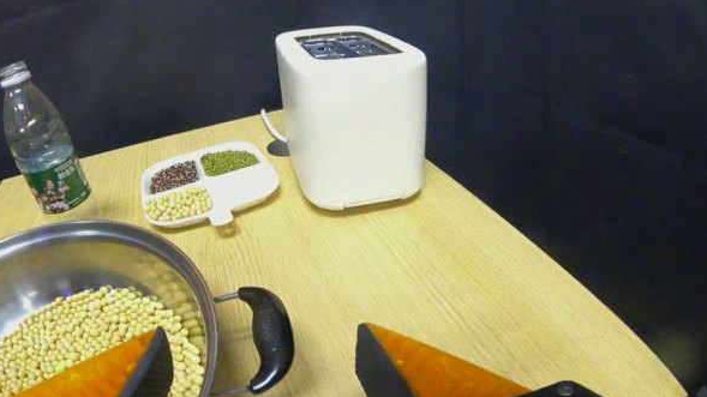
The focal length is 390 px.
> Seen from the camera, which is farther off, pixel (135, 377) or pixel (563, 34)?
pixel (563, 34)
> which one closer to camera, pixel (55, 205) or pixel (505, 334)?
pixel (505, 334)
> Between pixel (267, 274) and pixel (129, 367), which is nearer the lens?
pixel (129, 367)
> Pixel (414, 186) is how far from the camera? In centimeters, please.
about 36.9 cm
> need distance pixel (129, 367) to pixel (267, 274)
In centimeters, please.
about 20.4 cm
